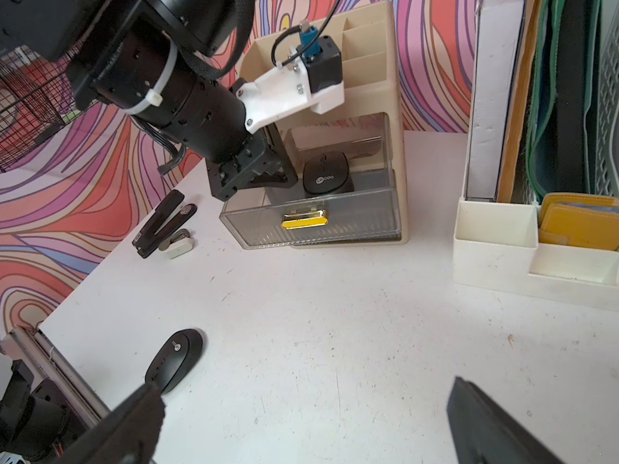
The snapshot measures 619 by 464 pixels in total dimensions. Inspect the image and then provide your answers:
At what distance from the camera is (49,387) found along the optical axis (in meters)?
0.522

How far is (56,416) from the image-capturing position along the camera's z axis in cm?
46.0

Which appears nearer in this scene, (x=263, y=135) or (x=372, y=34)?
(x=263, y=135)

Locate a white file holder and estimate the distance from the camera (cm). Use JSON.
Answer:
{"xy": [599, 259], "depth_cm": 36.0}

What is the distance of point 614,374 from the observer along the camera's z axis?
13.10 inches

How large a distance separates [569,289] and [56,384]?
776 millimetres

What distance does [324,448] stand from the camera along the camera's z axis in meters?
0.366

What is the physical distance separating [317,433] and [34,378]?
52.0cm

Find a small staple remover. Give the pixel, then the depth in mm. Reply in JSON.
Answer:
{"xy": [178, 243], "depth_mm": 647}

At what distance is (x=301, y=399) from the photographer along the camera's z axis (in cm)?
40.7

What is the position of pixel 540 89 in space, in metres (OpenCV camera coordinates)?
(0.228, -0.132, 0.302)

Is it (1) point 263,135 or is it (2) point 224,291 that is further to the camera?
(2) point 224,291

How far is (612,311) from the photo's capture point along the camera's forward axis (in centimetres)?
37.0

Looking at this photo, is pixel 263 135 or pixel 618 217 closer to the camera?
pixel 263 135

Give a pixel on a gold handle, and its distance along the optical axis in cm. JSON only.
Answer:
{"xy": [307, 223], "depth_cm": 31.6}

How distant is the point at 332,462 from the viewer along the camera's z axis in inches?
14.02

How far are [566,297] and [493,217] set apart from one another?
122 millimetres

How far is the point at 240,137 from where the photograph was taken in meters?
0.270

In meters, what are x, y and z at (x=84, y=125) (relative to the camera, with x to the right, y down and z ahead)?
(-0.498, -0.221, 0.678)

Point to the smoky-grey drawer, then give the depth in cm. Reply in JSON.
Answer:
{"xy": [360, 215], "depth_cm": 30.7}

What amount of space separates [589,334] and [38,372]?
2.751ft
